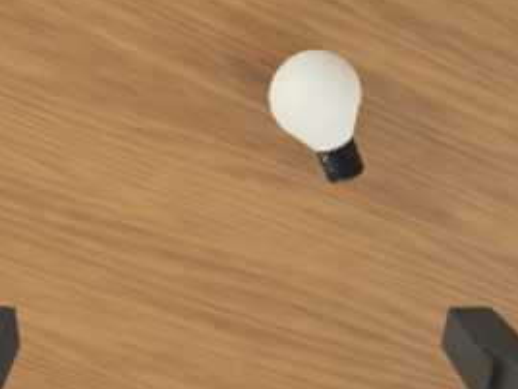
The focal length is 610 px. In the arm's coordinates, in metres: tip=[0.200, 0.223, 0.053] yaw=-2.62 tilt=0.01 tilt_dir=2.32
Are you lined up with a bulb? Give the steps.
Bulb: at (321, 109)
Where the gripper would land: (211, 145)
Offset right in the picture ~ 0.041 m
Offset up in the picture ~ 0.027 m
Picture right, in the arm's axes = (cos(yaw), sin(yaw)) = (cos(-2.62), sin(-2.62)) = (-0.867, -0.498)
Picture up, in the arm's axes = (-sin(yaw), cos(yaw)) = (0.498, -0.867)
Move = offset right * picture right + offset up * picture up = 0.041 * (-0.867, -0.498) + 0.027 * (0.498, -0.867) = (-0.022, -0.044) m
New position = tip + move = (0.200, 0.223) + (-0.022, -0.044) = (0.178, 0.179) m
Distance to move = sqrt((-0.022)**2 + (-0.044)**2) = 0.049 m
Lined up (within 0.02 m)? 0.049 >= 0.02, so no
